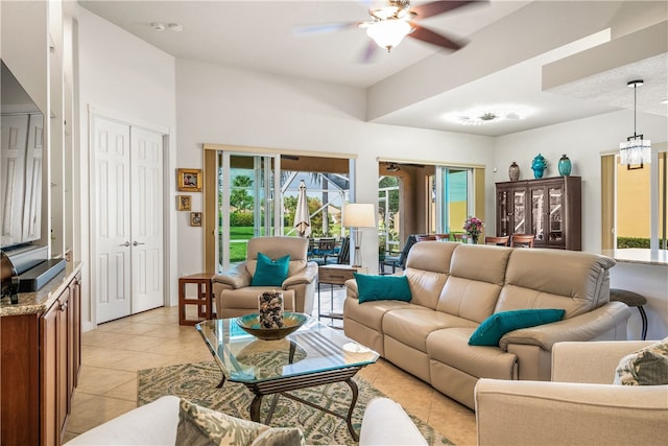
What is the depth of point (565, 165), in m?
6.785
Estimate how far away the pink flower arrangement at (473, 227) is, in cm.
555.1
